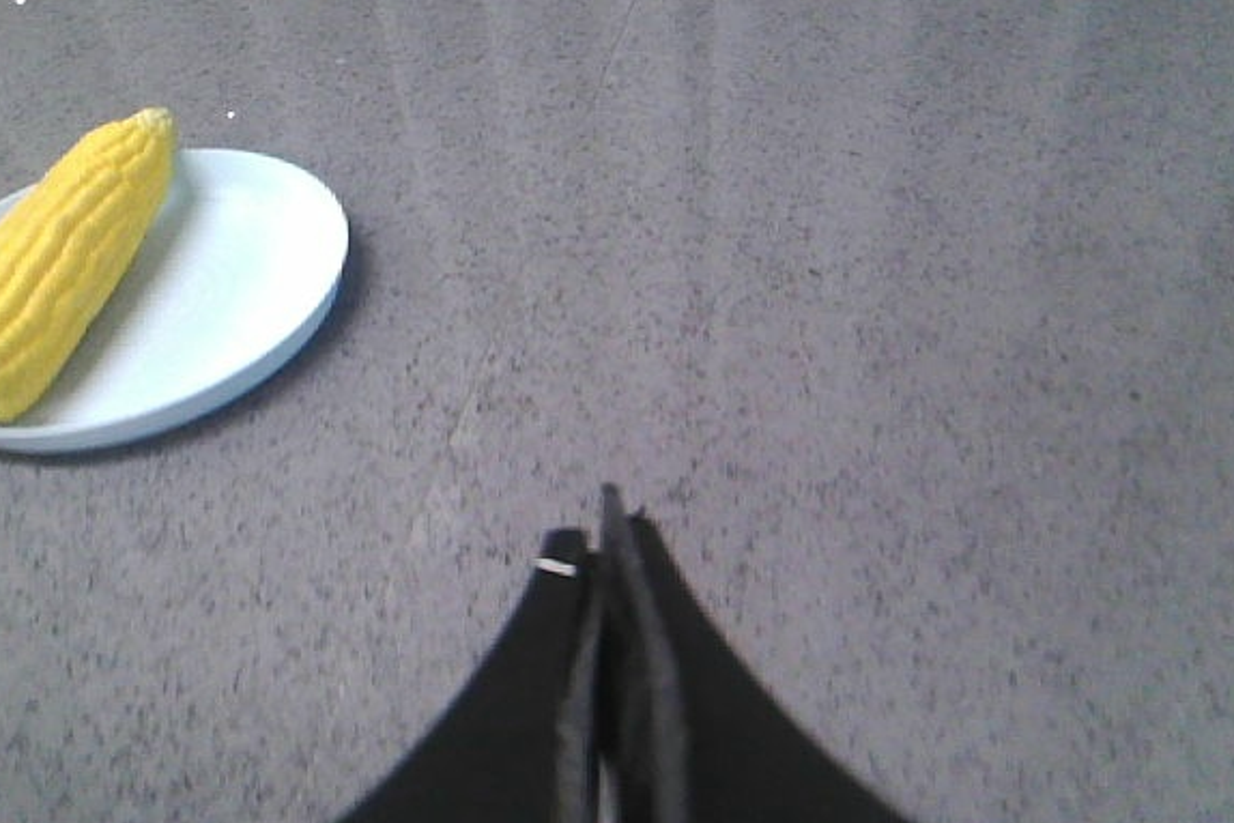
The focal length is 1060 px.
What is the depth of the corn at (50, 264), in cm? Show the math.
True span: about 4.9 cm
Edges: (0, 222), (102, 308)
Span in the image = sqrt((102 - 0)^2 + (308 - 222)^2) = 133 px
Distance = focal length * true span / span in the image = 1060 * 4.9 / 133 = 39.1 cm
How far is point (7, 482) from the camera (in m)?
0.377
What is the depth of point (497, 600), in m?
0.326
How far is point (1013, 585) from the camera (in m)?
0.320
